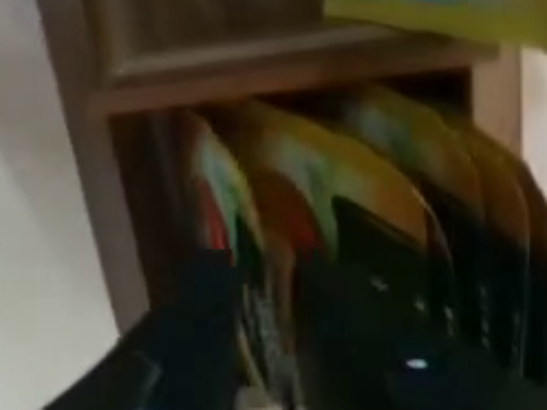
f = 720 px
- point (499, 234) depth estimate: 3.8 inches
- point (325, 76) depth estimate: 4.6 inches
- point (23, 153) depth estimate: 7.1 inches
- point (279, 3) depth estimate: 6.3 inches
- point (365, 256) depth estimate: 4.4 inches
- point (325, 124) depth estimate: 4.6 inches
